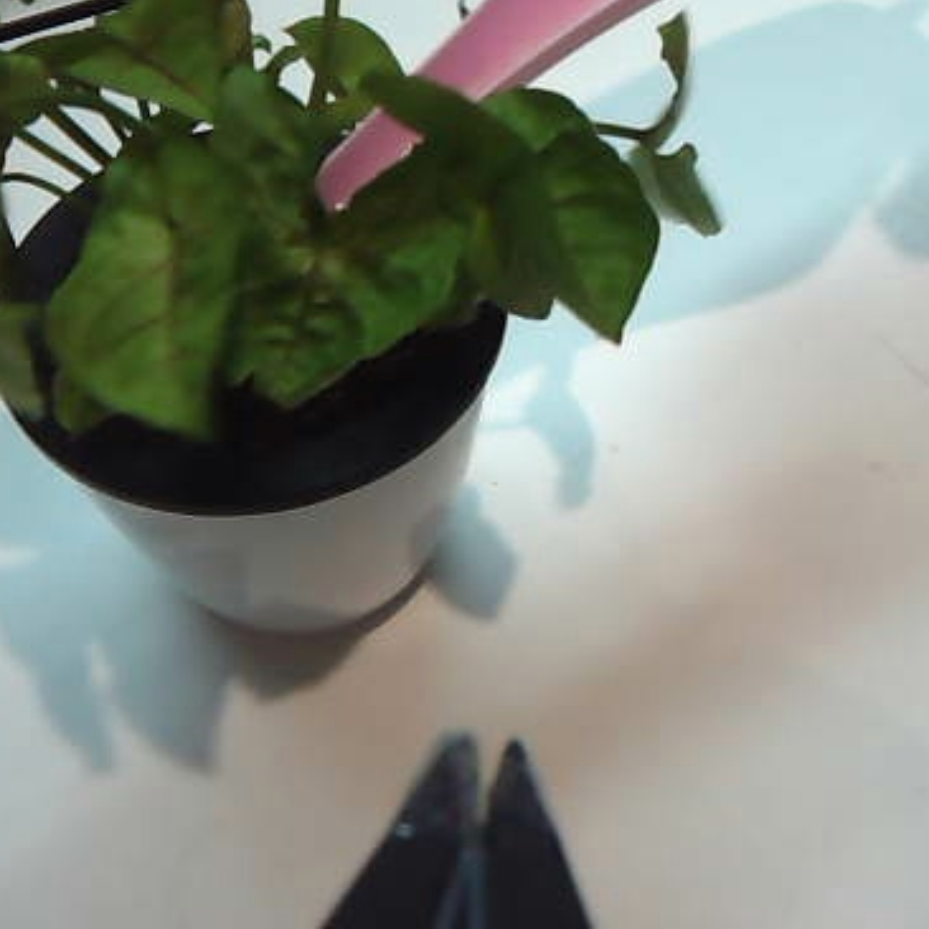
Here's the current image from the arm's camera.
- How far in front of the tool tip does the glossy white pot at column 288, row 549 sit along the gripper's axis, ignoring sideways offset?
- 17.0 cm.
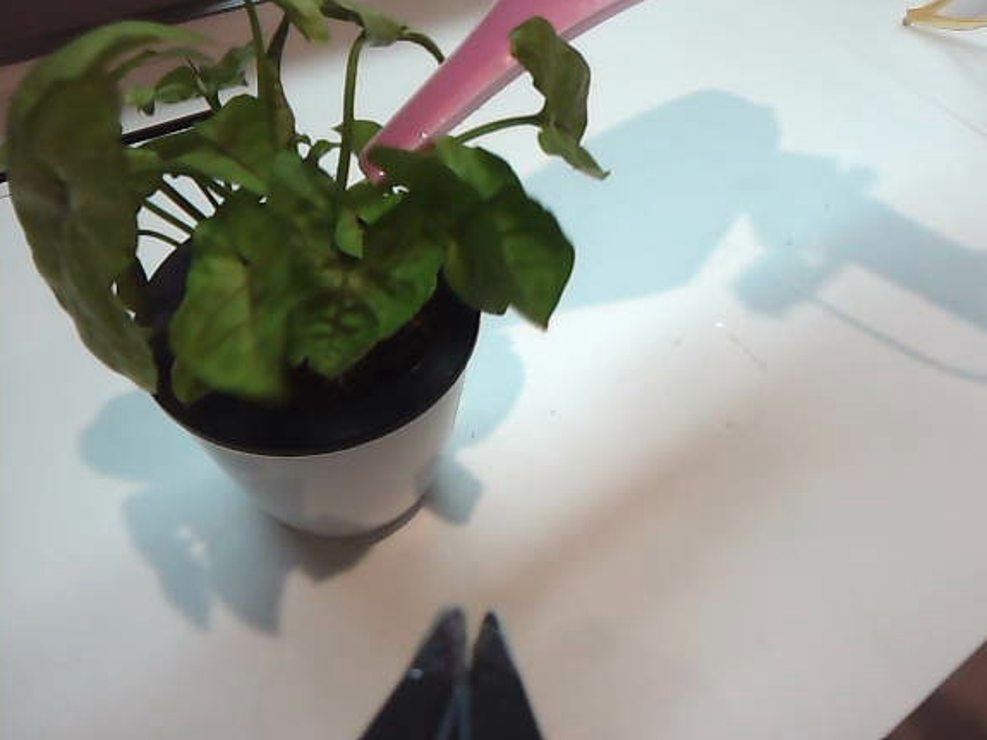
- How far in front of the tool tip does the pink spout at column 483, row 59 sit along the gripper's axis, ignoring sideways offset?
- 24.2 cm.
